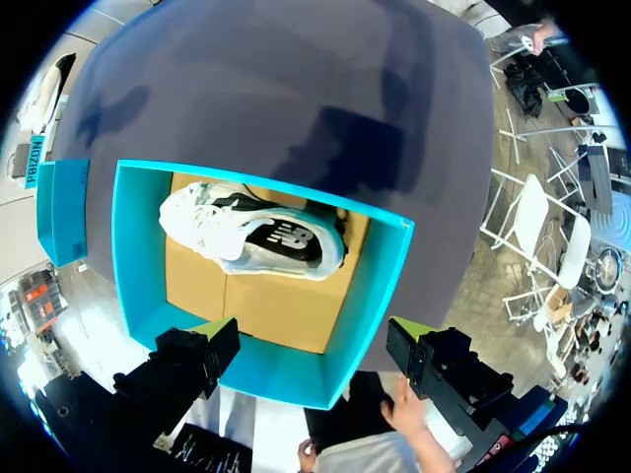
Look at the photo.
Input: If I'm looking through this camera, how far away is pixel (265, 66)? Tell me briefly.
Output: The depth at pixel (265, 66) is 26.4 cm.
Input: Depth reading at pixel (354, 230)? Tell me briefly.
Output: The photo places pixel (354, 230) at a depth of 32.2 cm.
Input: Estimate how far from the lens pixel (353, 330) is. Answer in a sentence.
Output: Relative to the camera, pixel (353, 330) sits at a depth of 26.0 cm.
